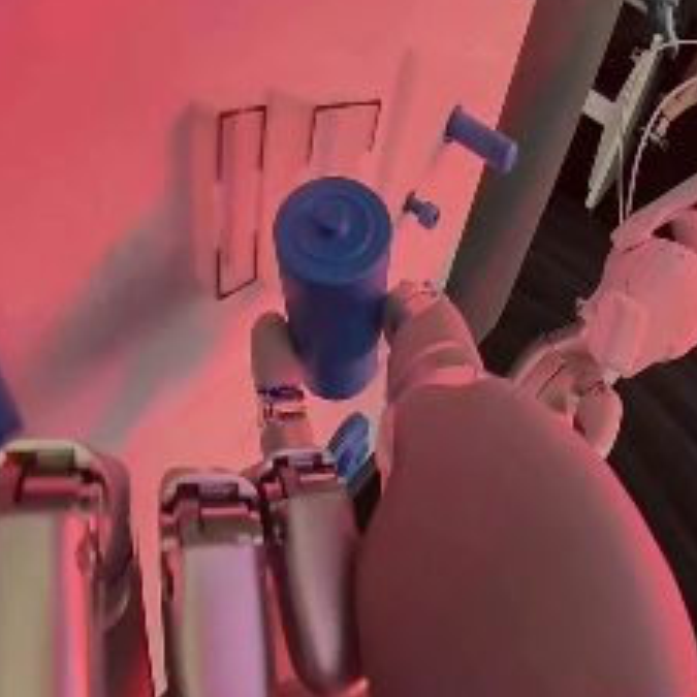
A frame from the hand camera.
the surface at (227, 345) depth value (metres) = 0.183
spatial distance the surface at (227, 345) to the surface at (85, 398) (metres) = 0.067
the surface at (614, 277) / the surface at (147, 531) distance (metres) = 0.378
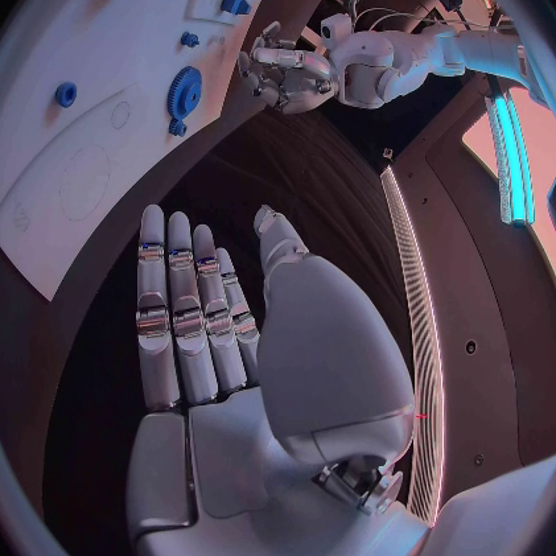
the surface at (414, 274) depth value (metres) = 1.640
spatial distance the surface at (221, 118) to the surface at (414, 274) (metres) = 2.109
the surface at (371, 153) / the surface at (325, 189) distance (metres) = 2.030
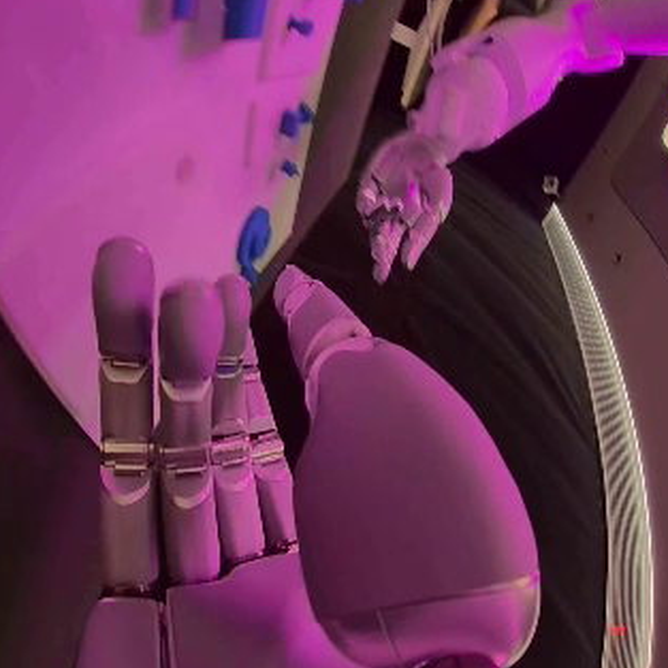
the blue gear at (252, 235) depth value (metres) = 0.309
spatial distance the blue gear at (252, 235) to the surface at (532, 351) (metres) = 1.494
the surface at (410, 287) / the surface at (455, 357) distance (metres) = 0.264
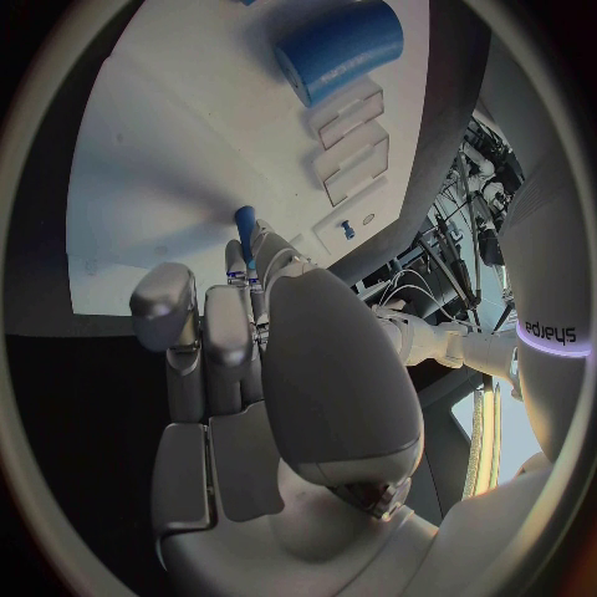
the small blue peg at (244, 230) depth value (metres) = 0.122
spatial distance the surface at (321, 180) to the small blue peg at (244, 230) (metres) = 0.072
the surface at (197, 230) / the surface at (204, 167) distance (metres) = 0.052
